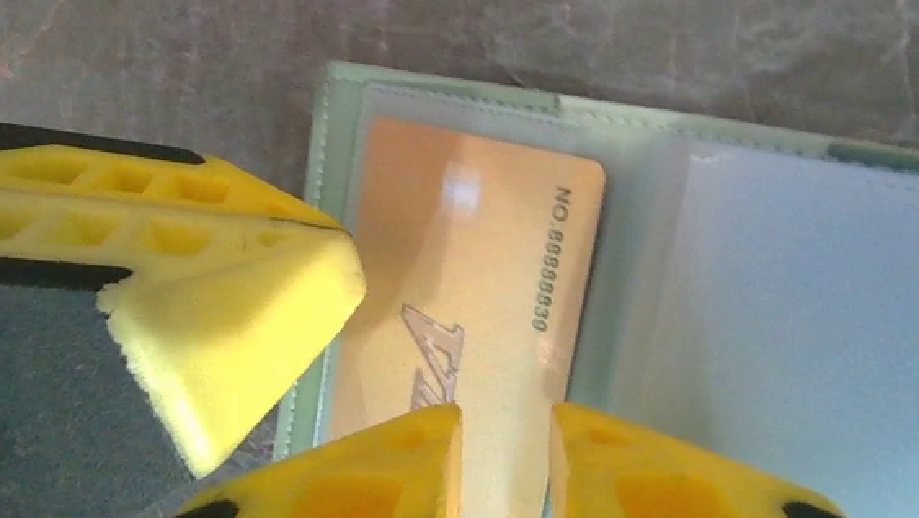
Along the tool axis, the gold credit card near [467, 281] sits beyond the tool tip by 3.1 cm.
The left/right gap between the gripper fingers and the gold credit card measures 0.8 cm to the left.
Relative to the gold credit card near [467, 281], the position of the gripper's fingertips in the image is lower.
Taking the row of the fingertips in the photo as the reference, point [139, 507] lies below it.
